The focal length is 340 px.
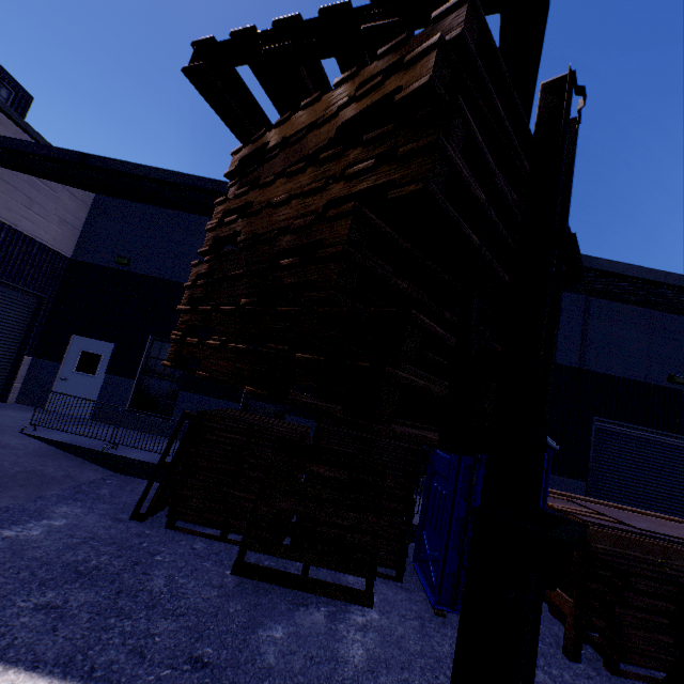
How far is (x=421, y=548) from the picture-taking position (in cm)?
614

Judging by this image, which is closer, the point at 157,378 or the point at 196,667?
the point at 196,667

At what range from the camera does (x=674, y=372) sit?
11.2m

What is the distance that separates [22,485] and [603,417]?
14.7 metres

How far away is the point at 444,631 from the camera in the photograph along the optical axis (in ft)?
14.7

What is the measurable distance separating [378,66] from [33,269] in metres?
13.2

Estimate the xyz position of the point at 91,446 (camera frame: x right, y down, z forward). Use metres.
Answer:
(-5.82, 2.42, 7.94)

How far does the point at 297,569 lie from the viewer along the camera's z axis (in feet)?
17.1

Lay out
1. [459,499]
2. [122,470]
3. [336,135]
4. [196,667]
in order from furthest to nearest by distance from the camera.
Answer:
[122,470]
[459,499]
[196,667]
[336,135]

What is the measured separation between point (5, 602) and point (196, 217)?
1128 cm

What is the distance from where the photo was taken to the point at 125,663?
9.73 feet

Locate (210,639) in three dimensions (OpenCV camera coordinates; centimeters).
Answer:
(-133, 300, 344)

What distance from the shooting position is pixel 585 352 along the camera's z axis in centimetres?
1127

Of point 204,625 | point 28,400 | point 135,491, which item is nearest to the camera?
point 204,625

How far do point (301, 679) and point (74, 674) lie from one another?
1.90 metres

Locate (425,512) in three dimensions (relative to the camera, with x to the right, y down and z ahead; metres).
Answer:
(1.55, 3.15, 6.32)

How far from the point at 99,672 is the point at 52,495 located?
167 inches

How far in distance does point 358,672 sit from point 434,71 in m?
4.86

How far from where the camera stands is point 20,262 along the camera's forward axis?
1011cm

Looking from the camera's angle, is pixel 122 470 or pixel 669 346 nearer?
pixel 122 470

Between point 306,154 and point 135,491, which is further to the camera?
point 135,491

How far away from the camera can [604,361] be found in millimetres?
11211

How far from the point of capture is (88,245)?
11.8m
